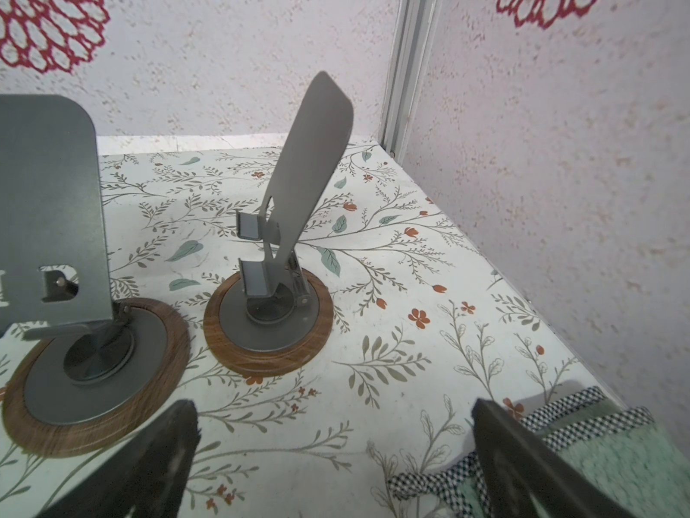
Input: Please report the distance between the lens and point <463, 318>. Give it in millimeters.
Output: 239
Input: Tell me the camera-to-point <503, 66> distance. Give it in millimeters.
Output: 314
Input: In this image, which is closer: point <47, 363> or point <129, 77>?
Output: point <47, 363>
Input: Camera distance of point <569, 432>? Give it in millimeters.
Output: 166
